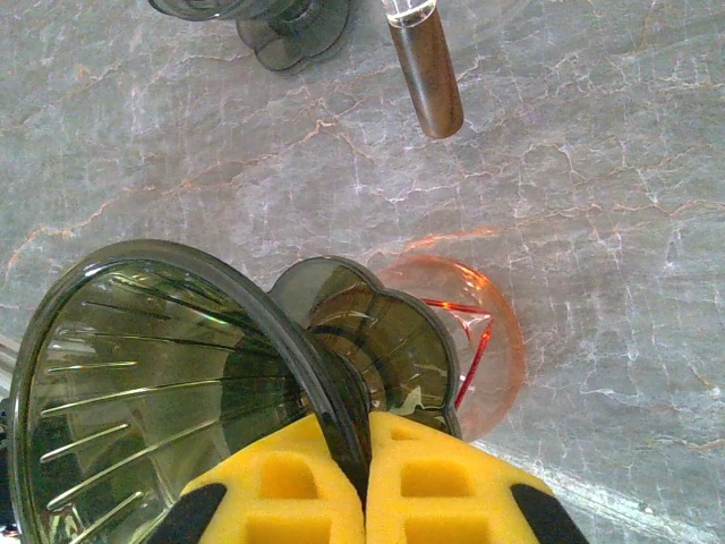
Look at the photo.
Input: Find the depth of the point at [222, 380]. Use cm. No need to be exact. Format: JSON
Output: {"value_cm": 15}
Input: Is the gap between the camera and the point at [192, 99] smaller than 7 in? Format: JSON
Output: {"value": false}
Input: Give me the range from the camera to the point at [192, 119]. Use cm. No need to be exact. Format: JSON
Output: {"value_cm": 34}
